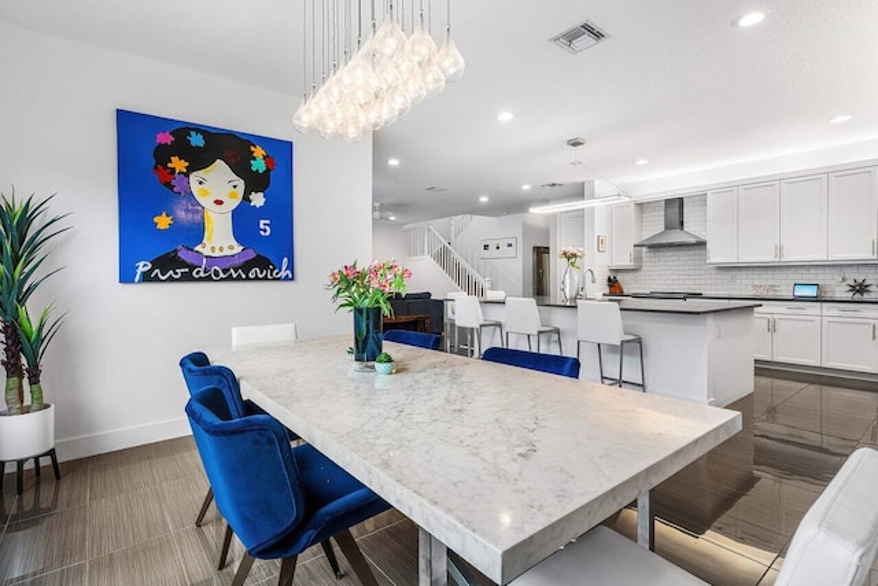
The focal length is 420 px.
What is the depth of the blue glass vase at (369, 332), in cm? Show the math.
Edges: (368, 307), (367, 362)
Real size: about 24.6 cm
Size in the image = sqrt((368 - 367)^2 + (362 - 307)^2) = 55 px
Depth = focal length * real size / size in the image = 420 * 24.6 / 55 = 187.9 cm
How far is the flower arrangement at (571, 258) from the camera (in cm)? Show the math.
Edges: (558, 255), (585, 255)
Real size: about 28.8 cm
Size in the image = 585 - 558 = 27 px
Depth = focal length * real size / size in the image = 420 * 28.8 / 27 = 448.0 cm
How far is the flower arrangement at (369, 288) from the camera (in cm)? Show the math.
Edges: (326, 287), (407, 287)
Real size: about 35.0 cm
Size in the image = 407 - 326 = 81 px
Depth = focal length * real size / size in the image = 420 * 35.0 / 81 = 181.5 cm
